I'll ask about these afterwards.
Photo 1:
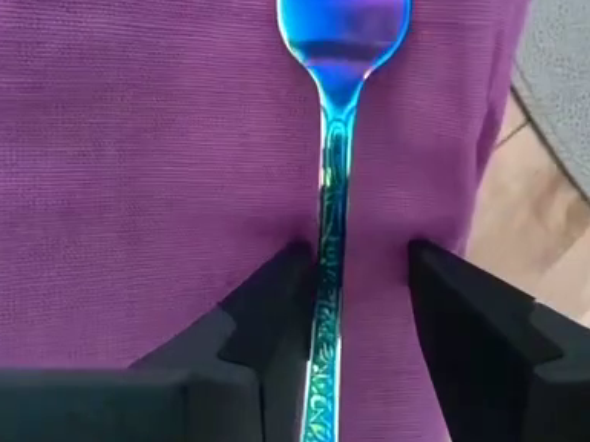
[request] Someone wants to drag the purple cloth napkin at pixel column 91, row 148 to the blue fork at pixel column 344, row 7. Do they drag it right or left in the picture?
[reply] Right.
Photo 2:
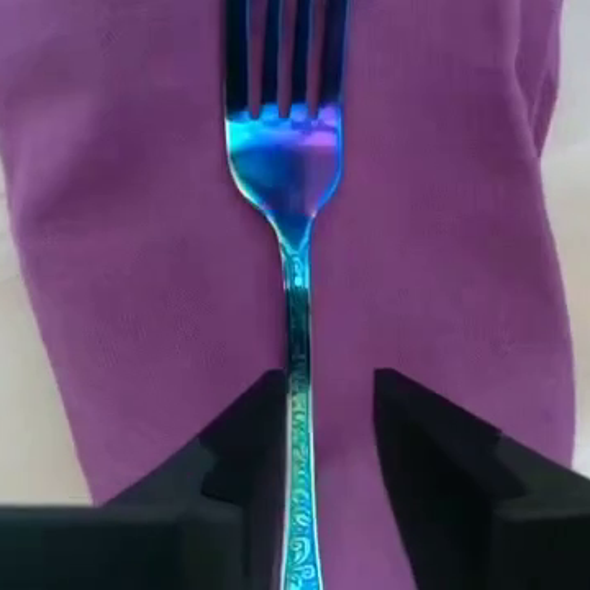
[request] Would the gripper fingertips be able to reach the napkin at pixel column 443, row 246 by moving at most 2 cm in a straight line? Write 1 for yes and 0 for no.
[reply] 0
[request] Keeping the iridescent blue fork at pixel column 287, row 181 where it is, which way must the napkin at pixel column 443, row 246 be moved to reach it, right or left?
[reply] Left.
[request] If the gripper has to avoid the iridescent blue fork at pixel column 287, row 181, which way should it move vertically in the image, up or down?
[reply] Down.
